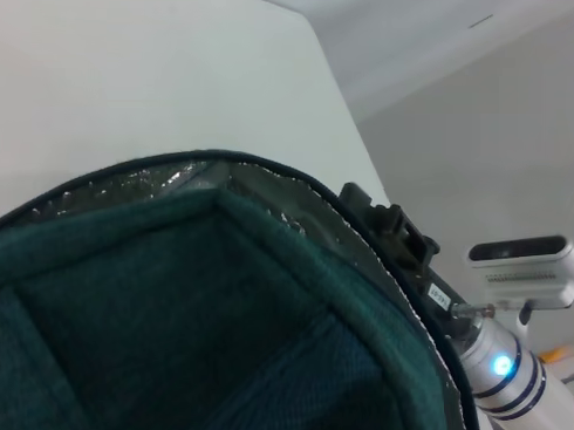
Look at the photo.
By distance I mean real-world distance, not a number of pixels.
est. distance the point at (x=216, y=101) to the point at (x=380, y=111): 107.9 centimeters
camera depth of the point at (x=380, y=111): 164.5 centimeters
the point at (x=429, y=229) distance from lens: 168.5 centimeters
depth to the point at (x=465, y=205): 164.4 centimeters
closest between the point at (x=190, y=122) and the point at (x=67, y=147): the point at (x=67, y=147)
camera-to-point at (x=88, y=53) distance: 48.3 centimeters
